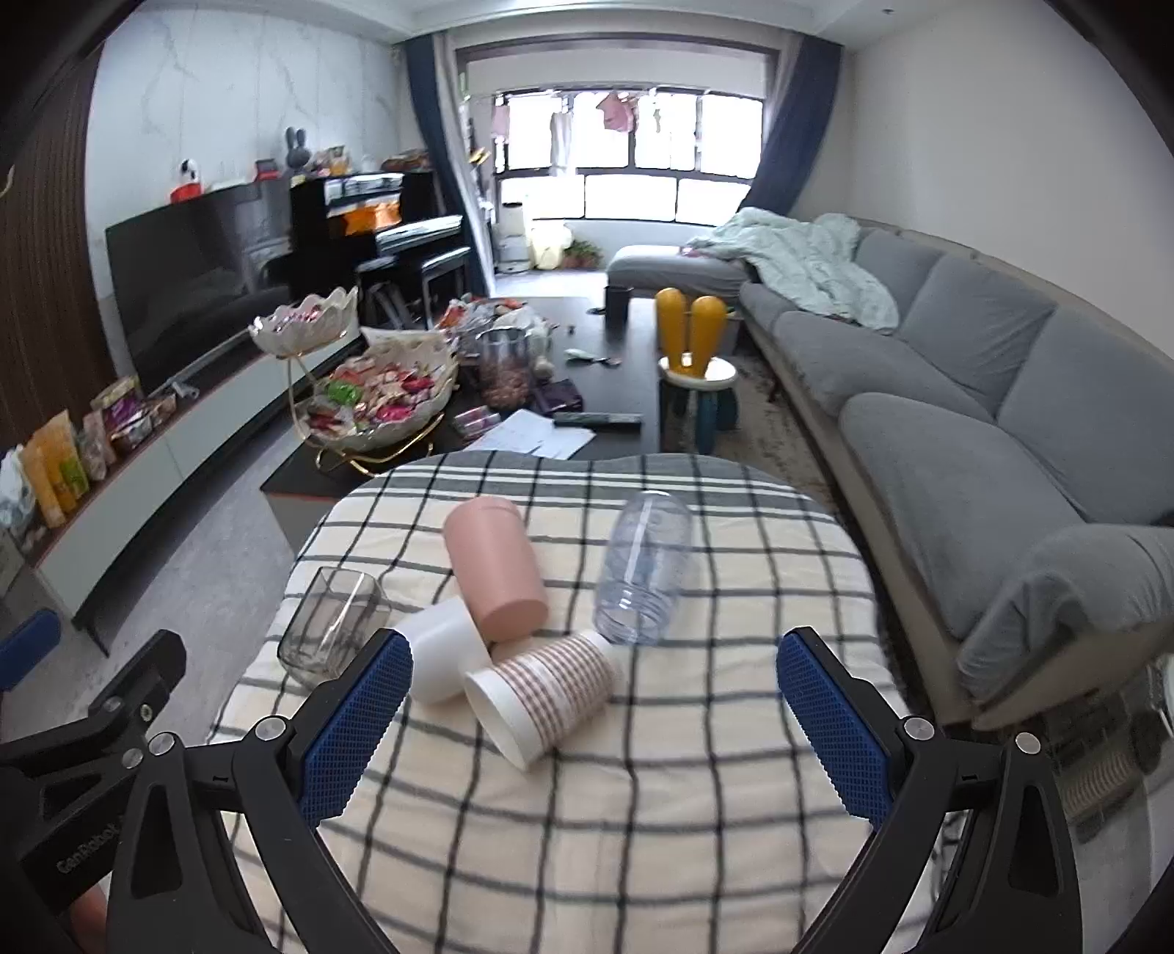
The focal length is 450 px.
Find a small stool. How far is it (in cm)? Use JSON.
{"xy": [698, 382], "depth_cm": 131.1}
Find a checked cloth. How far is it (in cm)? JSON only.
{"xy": [661, 808], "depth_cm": 24.3}
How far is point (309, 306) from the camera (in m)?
0.62
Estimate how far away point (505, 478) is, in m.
0.51
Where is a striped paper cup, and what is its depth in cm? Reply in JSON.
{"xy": [544, 690], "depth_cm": 25.4}
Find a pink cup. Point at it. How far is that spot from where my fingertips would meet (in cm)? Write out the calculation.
Where the fingertips would meet: at (596, 630), depth ≈ 12.9 cm
Pink cup: at (496, 566), depth ≈ 33.2 cm
Forward = object depth − fingertip depth = 33.2 − 12.9 = 20.3 cm
Right of the fingertips ≈ -7.3 cm
Down from the fingertips ≈ 0.9 cm
Total distance = √(forward² + right² + down²) = √(20.3² + (-7.3)² + 0.9²) = 21.6 cm
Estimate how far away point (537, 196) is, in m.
3.78
